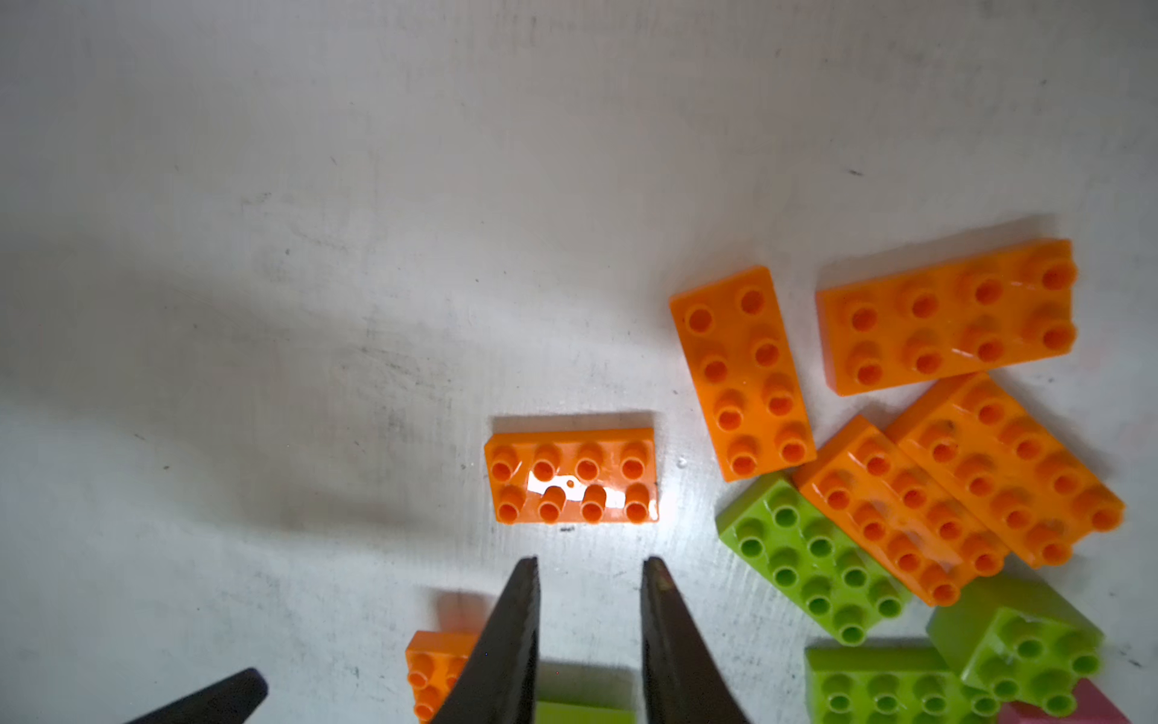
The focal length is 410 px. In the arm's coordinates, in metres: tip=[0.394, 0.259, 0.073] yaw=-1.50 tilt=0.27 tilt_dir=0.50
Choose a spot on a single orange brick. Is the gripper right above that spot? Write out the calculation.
Single orange brick: pixel (570, 477)
Spot straight below the gripper: (601, 473)
Offset right in the image ≈ -0.011 m
Offset up in the image ≈ -0.003 m
Image right, in the arm's axes = (cos(yaw), sin(yaw)) = (cos(-1.50), sin(-1.50)) = (0.071, -0.997)
Image up, in the arm's axes = (-sin(yaw), cos(yaw)) = (0.997, 0.071)
Move = offset right × image right + offset up × image up = -0.011 × (0.071, -0.997) + (-0.003) × (0.997, 0.071) = (-0.004, 0.011) m
Goal = tip + move = (0.394, 0.259) + (-0.004, 0.011) = (0.390, 0.270) m
Distance to move = √((-0.004)² + 0.011²) = 0.012 m
Lined up (within 0.02 m)? 0.012 < 0.02, so yes
